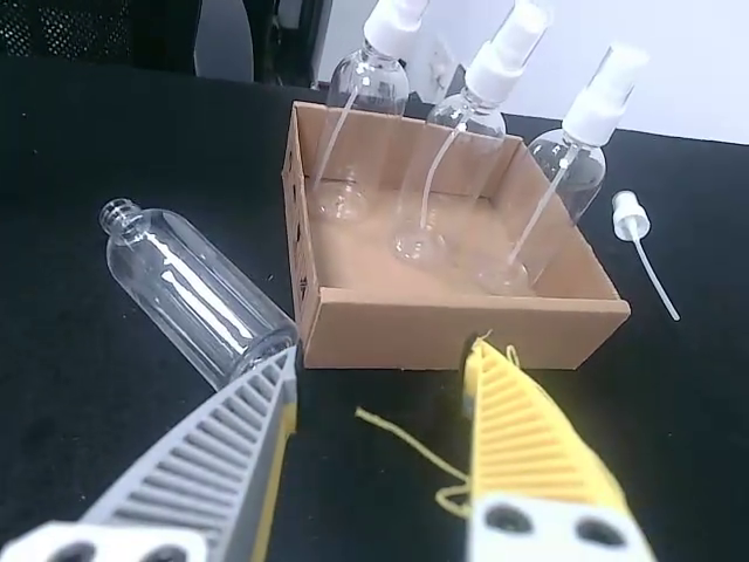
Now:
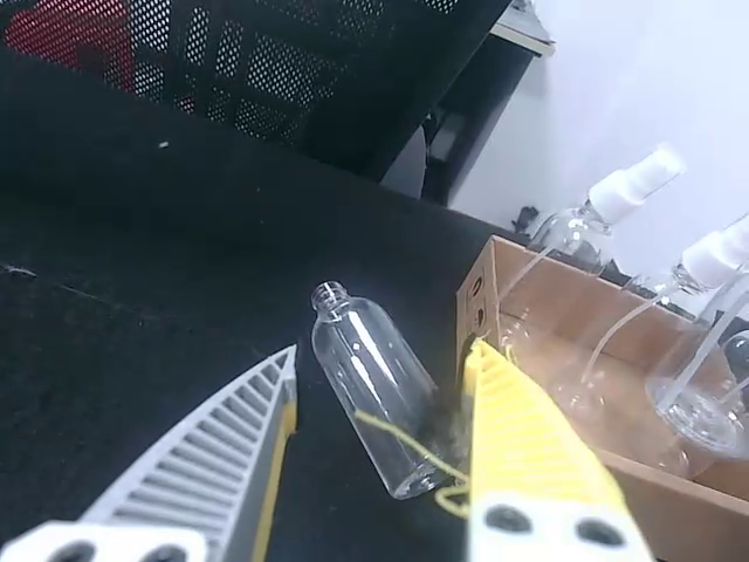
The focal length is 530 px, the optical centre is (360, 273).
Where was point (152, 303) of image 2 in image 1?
out of view
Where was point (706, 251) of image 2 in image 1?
[483, 67]
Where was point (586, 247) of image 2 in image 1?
[385, 89]
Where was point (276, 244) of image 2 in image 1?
[62, 172]
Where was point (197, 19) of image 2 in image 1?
out of view
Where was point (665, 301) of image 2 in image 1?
[466, 126]
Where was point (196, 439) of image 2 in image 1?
on the gripper
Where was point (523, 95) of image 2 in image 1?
out of view
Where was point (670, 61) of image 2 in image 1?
out of view
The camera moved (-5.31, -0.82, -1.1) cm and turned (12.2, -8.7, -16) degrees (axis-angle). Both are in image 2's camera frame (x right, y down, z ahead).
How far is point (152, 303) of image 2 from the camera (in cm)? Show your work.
Same point in image 1: out of view, so can't triangulate
Depth by eye ~ 27.0 cm
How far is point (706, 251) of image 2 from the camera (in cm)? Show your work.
Same point in image 1: (483, 67)
Lens distortion: small
Corrected for the turn = (483, 67) rotated by (-12.2, 8.7, 16) degrees = (600, 232)
Disparity in x = 600 - 706 = -106 px
Pixels from centre = 600 - 360 = 240 px
Depth = (focal length * move right - pixels from centre * move ahead) / disparity = (530 * (-5.31) - 240 * (-1.1)) / (-106) = (-2814.3 - (-264)) / (-106) = -2550.3 / (-106) = 24.1 cm
